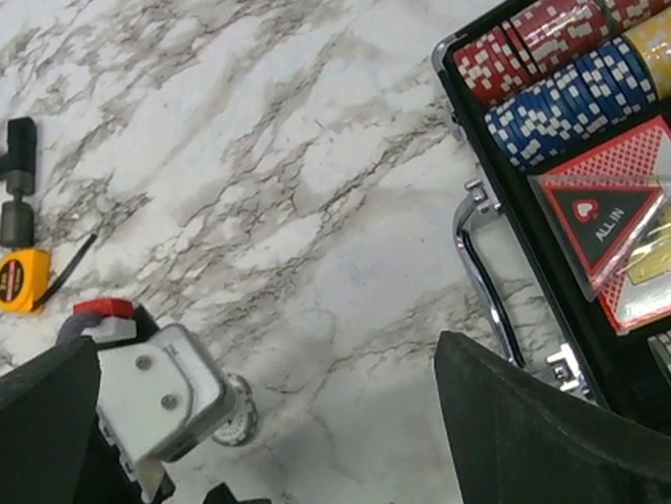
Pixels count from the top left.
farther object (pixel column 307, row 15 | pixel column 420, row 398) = pixel column 307, row 15
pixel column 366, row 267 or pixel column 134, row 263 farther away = pixel column 134, row 263
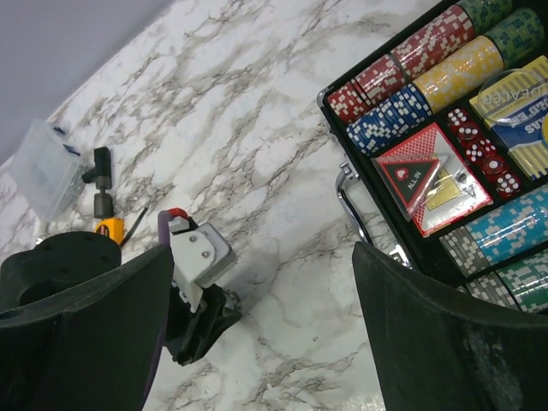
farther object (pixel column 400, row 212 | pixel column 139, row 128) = pixel column 139, row 128
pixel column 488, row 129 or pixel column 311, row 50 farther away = pixel column 311, row 50
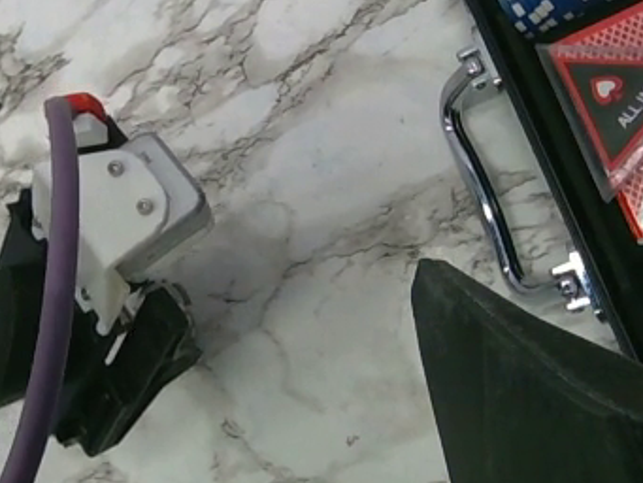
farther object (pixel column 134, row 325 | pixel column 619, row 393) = pixel column 134, row 325
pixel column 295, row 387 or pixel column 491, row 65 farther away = pixel column 295, row 387
